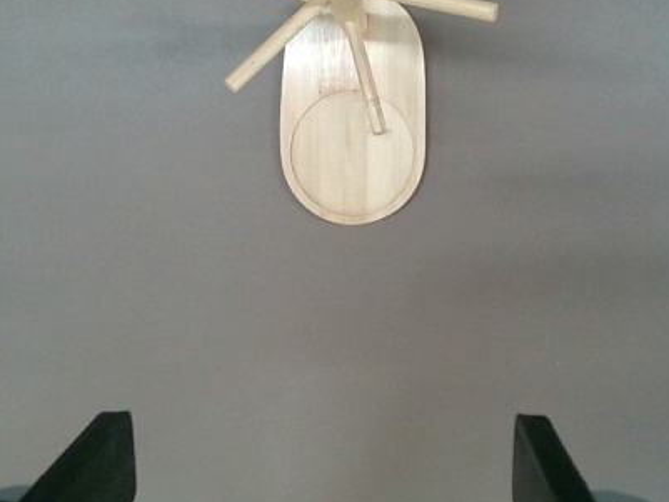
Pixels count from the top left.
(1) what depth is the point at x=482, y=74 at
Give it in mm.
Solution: Roughly 594mm
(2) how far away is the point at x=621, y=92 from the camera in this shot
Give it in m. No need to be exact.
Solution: Roughly 0.59m
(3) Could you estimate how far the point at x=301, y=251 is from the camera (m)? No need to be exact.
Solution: Roughly 0.65m
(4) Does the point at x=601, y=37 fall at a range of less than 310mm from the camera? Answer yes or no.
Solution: No
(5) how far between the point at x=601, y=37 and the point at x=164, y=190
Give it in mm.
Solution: Roughly 443mm
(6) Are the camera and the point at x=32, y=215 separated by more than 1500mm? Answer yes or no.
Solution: No
